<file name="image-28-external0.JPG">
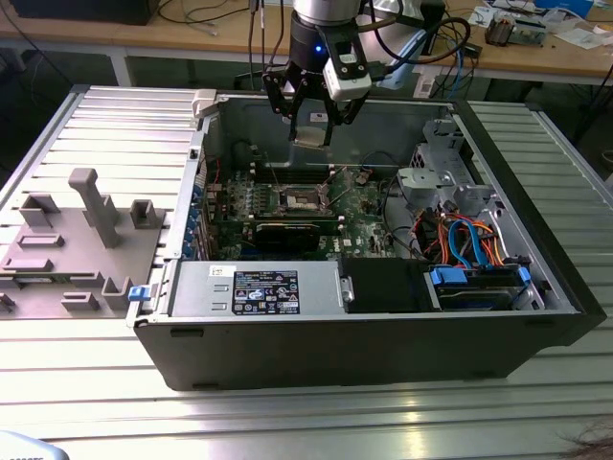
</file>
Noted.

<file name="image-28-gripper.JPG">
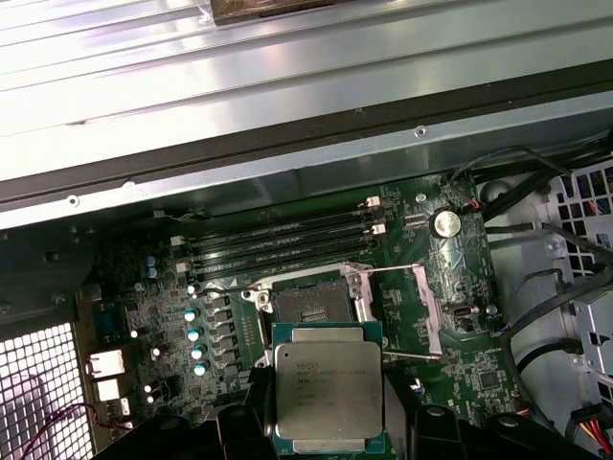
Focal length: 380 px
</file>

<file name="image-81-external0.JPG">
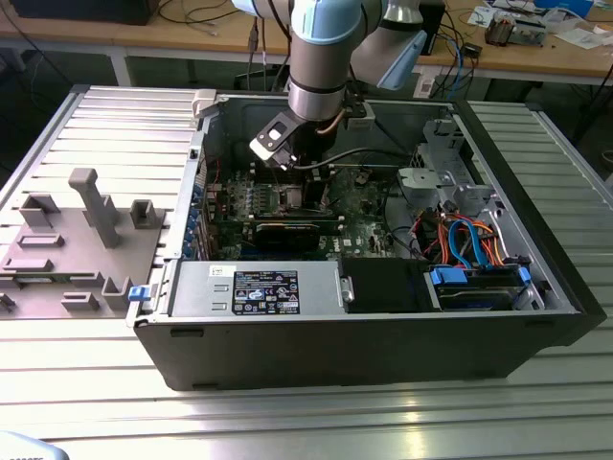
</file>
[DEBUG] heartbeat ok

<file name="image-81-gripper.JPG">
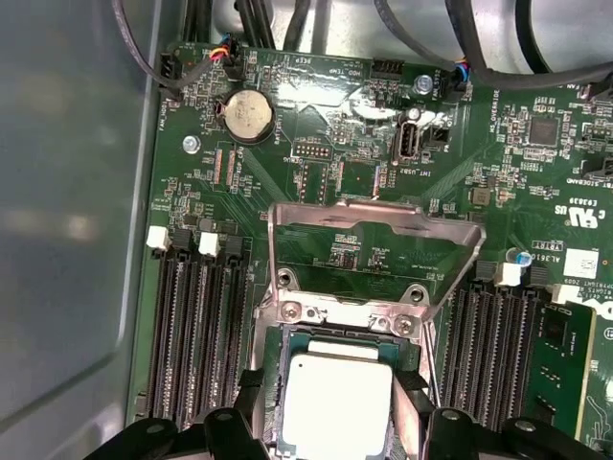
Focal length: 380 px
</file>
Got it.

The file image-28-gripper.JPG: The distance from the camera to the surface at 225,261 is 29.2 cm.
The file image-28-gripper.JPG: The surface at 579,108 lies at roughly 14.6 cm from the camera.
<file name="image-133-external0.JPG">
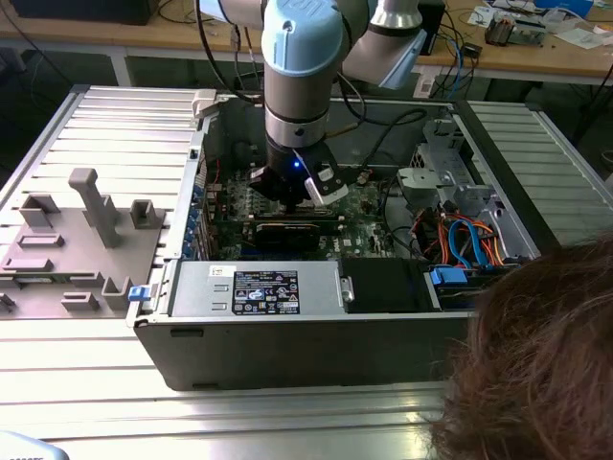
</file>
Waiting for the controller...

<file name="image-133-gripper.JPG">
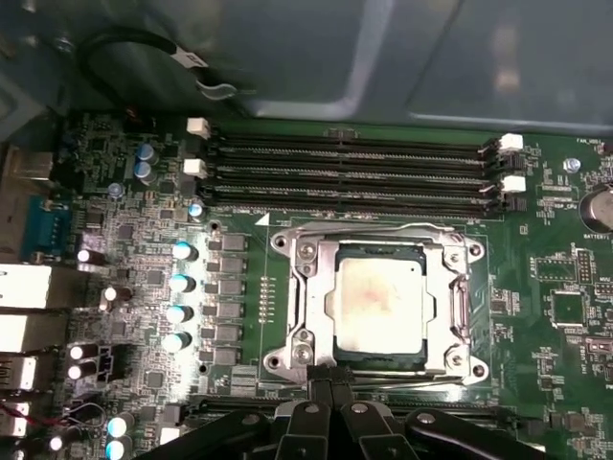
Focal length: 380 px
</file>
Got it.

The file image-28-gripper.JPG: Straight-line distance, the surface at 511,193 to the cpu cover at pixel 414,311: 12.3 cm.
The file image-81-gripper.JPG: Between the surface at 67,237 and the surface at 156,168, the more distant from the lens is the surface at 156,168.
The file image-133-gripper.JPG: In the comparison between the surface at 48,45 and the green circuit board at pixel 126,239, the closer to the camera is the surface at 48,45.
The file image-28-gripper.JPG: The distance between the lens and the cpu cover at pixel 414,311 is 29.0 cm.
